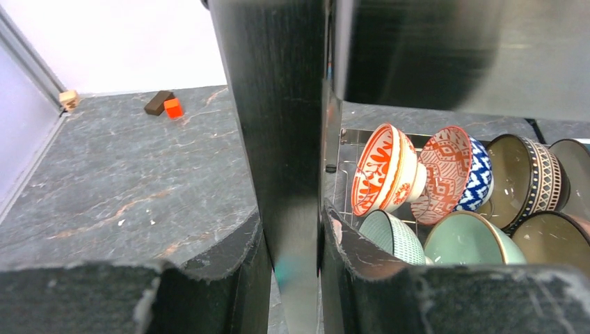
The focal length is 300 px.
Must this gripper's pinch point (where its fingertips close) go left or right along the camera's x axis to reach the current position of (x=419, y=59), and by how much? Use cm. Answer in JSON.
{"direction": "right", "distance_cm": 2.3}

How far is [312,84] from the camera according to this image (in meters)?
0.061

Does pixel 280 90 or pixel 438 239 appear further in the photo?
pixel 438 239

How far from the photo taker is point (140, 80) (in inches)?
25.29

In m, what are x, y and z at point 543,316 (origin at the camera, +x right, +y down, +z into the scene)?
(0.025, 0.015, 0.031)

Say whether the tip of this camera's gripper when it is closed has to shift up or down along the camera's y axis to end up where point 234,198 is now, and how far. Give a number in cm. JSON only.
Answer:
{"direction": "down", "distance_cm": 2.7}

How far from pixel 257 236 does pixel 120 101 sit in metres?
0.657

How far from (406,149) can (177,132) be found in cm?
41.2

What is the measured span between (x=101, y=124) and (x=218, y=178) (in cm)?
29.2

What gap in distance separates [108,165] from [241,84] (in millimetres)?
540

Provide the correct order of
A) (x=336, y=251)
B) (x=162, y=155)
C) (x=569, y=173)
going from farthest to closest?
(x=162, y=155) > (x=569, y=173) > (x=336, y=251)

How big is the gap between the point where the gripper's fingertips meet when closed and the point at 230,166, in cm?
35.8

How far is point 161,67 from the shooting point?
0.625m

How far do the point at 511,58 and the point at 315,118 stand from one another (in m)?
0.037

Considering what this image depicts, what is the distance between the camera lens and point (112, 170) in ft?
1.633

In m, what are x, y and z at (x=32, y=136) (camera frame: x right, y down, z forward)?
(-0.519, -0.062, 0.578)

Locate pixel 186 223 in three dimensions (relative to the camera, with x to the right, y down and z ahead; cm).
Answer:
(-16.0, 7.9, 42.5)

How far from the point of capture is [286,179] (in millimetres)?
82

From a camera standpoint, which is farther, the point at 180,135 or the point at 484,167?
the point at 180,135

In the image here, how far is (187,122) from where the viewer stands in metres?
0.566

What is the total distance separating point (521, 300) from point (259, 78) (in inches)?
2.13

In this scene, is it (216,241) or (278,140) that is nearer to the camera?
(278,140)

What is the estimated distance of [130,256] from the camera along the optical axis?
398 millimetres

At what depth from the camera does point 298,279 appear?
0.124m

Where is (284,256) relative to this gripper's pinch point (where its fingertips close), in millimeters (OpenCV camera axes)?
(-4, 14, -38)

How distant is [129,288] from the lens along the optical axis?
1.28 inches

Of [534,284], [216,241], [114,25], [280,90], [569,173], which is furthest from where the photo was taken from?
[114,25]
